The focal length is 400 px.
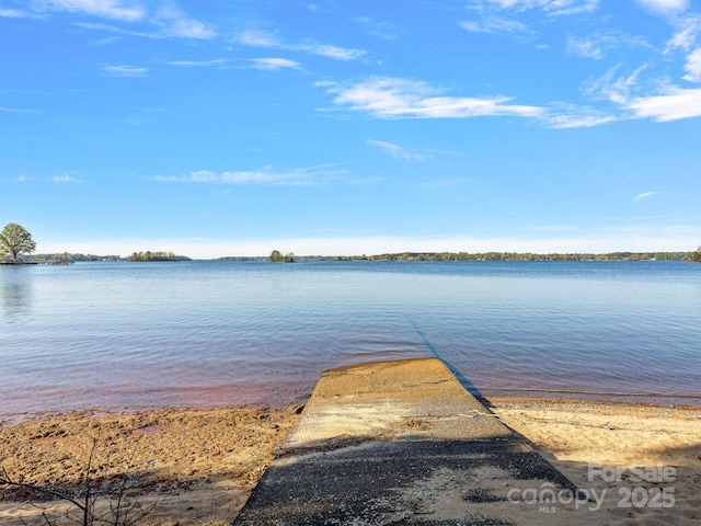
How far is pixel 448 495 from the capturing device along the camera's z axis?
16.2 ft

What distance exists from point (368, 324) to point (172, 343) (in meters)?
10.00

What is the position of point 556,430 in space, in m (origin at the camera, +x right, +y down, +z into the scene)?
(4.16, 3.36, 8.02)

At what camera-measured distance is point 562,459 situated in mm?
6605

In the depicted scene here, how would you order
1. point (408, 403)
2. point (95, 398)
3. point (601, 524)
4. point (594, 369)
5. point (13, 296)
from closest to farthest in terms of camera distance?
point (601, 524) → point (408, 403) → point (95, 398) → point (594, 369) → point (13, 296)

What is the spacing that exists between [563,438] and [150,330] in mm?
19449

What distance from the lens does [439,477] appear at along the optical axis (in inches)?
213

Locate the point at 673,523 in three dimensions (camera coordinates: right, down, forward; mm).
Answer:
(3812, 3074, 4707)

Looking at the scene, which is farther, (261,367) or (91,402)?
(261,367)

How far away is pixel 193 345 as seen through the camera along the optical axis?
1705 cm

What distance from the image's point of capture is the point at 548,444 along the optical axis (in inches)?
287

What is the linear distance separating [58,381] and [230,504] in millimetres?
10036

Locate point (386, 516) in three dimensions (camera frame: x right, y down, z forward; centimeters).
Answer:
(40, 286, 450)

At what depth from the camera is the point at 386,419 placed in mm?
8055

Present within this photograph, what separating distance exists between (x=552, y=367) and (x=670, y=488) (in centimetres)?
842

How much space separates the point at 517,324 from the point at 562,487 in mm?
17559

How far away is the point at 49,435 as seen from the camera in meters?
8.16

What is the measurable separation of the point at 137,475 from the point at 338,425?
3.49 m

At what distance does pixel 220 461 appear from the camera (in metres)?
6.81

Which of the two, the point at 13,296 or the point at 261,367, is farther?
the point at 13,296

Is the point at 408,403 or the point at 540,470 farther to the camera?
the point at 408,403

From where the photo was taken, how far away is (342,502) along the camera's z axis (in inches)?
191

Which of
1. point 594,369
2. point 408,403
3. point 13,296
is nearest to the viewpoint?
point 408,403
